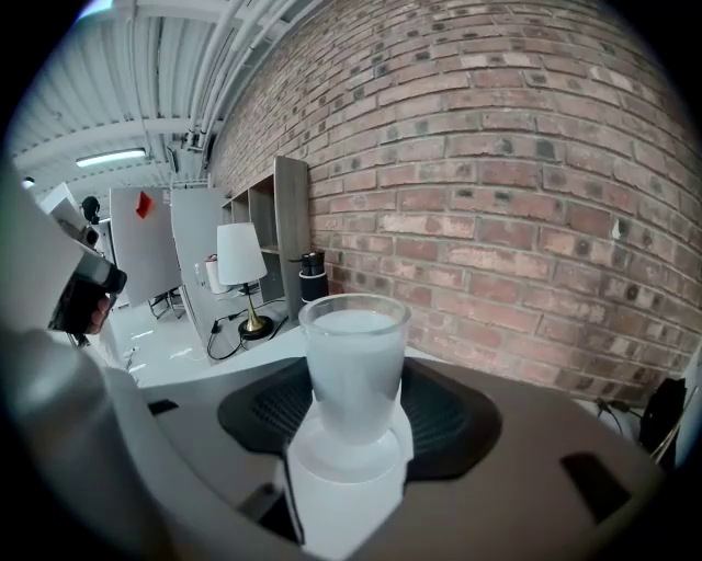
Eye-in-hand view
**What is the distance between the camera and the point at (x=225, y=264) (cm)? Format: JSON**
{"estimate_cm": 41.7}

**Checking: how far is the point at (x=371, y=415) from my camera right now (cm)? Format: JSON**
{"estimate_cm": 7.5}

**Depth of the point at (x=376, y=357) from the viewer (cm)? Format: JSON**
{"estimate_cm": 6.6}

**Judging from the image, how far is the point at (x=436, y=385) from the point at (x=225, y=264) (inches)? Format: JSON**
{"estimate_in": 21.9}

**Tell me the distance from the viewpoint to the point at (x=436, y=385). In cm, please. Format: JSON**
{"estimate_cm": 6.0}

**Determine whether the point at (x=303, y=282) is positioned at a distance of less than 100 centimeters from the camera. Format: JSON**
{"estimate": true}

